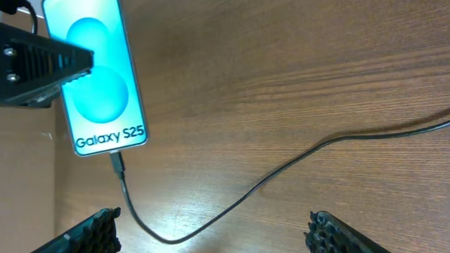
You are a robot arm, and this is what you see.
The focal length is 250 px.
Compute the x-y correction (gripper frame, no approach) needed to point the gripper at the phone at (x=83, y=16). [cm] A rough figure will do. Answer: Left: 11 centimetres, up: 7 centimetres
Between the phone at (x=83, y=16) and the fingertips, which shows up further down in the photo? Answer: The fingertips
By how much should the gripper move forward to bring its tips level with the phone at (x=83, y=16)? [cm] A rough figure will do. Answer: Approximately 17 centimetres
